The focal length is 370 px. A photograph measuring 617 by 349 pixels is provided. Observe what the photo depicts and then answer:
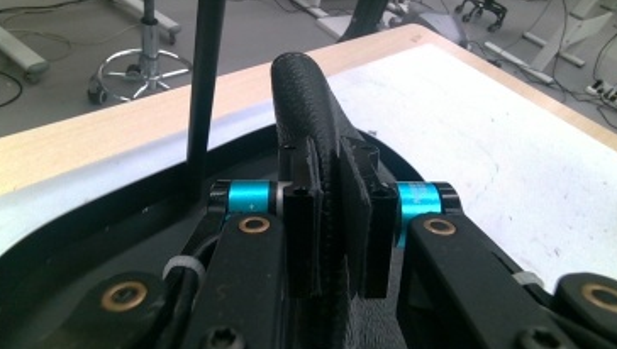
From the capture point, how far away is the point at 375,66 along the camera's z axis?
0.476 metres

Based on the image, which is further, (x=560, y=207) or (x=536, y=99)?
(x=536, y=99)

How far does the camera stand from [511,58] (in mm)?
2465

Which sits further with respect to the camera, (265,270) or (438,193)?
(438,193)

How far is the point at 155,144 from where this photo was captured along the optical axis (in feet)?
0.943

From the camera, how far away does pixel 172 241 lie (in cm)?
22.6

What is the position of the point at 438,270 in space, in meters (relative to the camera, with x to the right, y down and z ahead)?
(0.022, 0.016, 0.064)

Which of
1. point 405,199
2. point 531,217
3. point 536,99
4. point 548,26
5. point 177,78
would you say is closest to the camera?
point 405,199

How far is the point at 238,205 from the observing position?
91 mm

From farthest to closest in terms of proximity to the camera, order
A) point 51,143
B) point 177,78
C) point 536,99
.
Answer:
point 177,78
point 536,99
point 51,143

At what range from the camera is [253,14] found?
6.637ft

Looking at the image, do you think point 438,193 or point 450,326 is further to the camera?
point 438,193

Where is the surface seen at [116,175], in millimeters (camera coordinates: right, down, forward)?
(-138, 1, 258)

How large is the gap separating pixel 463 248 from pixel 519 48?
3.119m

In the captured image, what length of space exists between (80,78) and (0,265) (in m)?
1.408

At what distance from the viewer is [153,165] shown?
272 millimetres

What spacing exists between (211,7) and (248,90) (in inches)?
8.58

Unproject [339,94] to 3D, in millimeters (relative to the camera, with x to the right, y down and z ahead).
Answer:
(34, -88, 403)

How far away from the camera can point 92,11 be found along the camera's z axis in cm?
166.4

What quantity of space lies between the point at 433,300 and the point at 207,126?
0.548 ft

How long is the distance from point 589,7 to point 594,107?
2.095 ft

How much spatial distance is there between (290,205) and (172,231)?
17.0 centimetres

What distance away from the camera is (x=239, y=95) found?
0.369 meters
